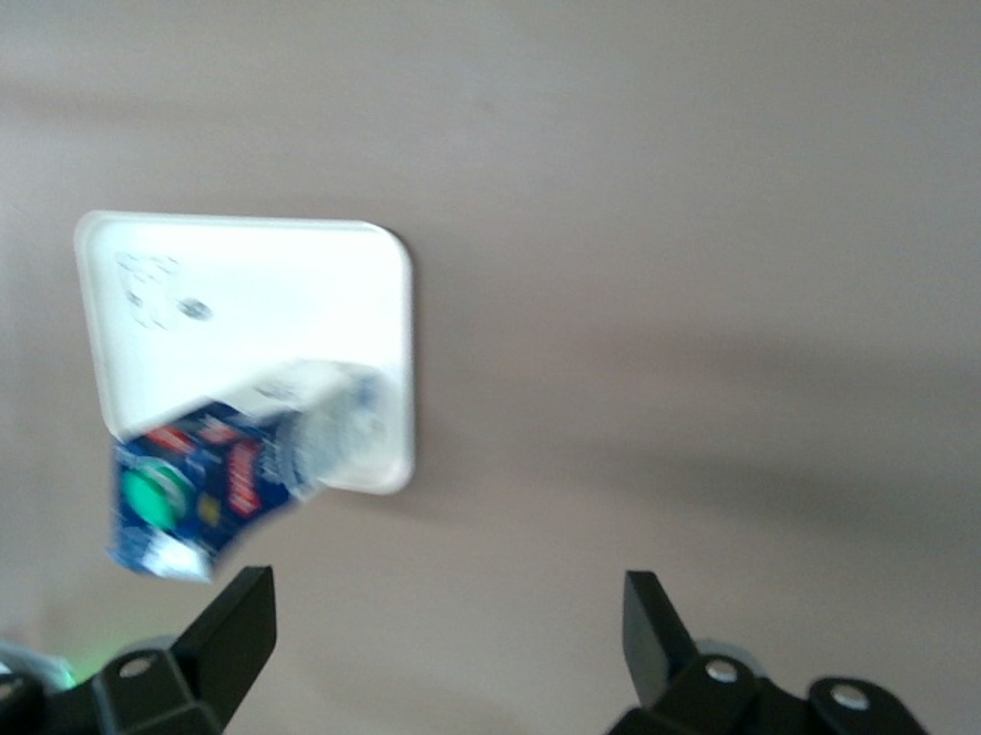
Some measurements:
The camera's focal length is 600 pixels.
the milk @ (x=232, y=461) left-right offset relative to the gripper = Left by 0.139 metres.
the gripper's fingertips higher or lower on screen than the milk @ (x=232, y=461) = Lower.
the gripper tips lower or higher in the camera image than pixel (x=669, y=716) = Higher.
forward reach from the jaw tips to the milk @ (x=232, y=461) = 0.178 metres.
